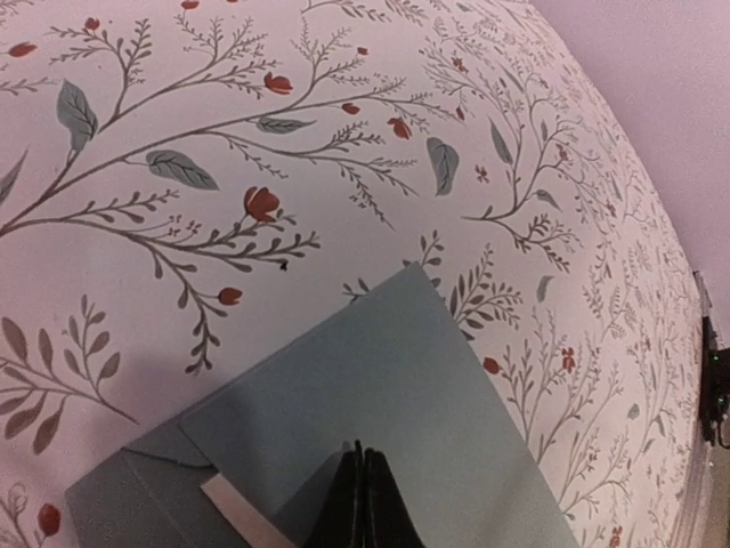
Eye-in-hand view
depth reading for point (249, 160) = 116 mm.
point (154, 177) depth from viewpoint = 97 mm.
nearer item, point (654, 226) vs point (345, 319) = Point (345, 319).
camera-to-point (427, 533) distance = 102 mm.
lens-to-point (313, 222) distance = 121 mm.
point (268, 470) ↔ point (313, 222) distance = 74 mm.
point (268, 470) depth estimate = 87 mm.
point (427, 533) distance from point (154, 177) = 135 mm.
